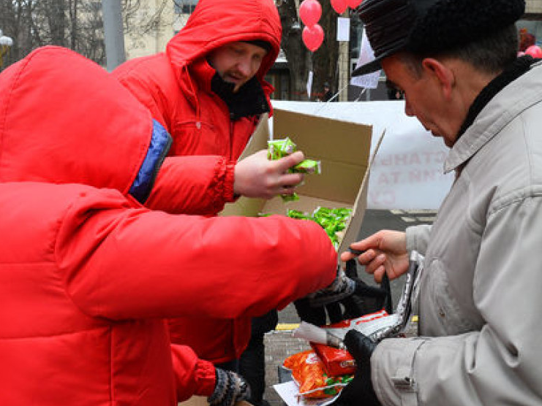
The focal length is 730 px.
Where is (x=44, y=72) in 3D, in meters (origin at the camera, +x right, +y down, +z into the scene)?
(-0.46, -0.27, 1.48)

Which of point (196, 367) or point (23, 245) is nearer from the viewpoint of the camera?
point (23, 245)

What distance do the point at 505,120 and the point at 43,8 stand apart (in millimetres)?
50137

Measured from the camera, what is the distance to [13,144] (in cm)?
148

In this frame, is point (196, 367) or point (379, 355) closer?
point (379, 355)

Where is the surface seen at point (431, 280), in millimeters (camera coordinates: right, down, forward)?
(339, 165, 1549)

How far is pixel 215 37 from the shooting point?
2990 mm

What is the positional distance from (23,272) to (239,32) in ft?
5.96

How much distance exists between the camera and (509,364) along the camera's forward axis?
1.27 m

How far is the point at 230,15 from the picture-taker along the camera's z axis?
302 centimetres

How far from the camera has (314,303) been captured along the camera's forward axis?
2122 millimetres

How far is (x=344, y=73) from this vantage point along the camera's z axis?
2641 centimetres

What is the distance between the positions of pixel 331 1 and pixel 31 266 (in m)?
11.4

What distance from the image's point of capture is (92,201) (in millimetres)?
1380

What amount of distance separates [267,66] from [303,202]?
0.77m

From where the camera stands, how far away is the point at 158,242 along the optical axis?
4.42 ft

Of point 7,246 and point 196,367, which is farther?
point 196,367

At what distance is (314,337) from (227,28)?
62.0 inches

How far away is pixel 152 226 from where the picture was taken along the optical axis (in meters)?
1.36

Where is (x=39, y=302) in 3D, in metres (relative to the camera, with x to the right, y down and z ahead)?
(-0.45, 0.20, 1.43)

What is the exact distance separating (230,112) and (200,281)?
6.15ft
